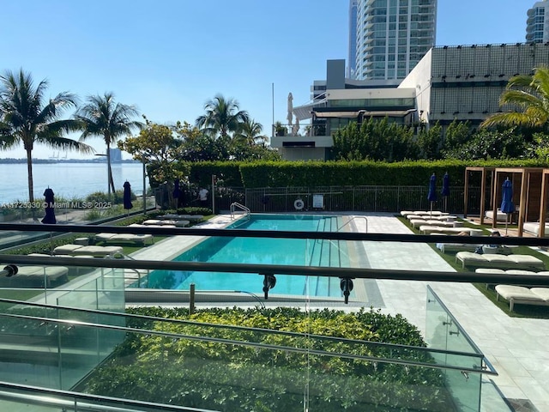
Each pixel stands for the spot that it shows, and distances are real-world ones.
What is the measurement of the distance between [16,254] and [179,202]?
22.2 meters

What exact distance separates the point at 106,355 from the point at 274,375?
1261 millimetres

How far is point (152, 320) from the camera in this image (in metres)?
2.80

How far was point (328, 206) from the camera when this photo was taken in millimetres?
23375

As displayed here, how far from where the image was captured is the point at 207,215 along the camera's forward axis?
2162cm

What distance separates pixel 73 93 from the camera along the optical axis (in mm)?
23750

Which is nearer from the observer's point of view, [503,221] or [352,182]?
[503,221]

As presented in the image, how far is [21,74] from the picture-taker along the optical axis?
21641 millimetres

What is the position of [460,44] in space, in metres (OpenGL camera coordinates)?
(14.82, 12.90, -32.12)

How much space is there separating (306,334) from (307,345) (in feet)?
0.23

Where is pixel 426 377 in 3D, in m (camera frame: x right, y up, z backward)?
(0.86, -0.97, -2.27)

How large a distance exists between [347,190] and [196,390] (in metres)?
21.5

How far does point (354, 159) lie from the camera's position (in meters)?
28.2

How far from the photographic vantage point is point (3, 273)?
8.00 feet

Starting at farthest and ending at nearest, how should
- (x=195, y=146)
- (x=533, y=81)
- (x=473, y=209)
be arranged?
(x=195, y=146) → (x=473, y=209) → (x=533, y=81)

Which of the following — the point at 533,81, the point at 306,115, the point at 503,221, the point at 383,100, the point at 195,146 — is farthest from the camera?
the point at 306,115

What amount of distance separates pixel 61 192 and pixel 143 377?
24.2 meters

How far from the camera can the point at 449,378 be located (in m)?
2.47

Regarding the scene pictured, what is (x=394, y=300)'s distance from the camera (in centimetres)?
432

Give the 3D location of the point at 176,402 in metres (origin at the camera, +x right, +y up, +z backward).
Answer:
(-0.54, -1.08, -2.21)

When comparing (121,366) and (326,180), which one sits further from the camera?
(326,180)

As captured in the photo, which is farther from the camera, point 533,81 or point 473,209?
point 473,209

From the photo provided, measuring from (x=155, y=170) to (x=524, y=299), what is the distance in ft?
68.4
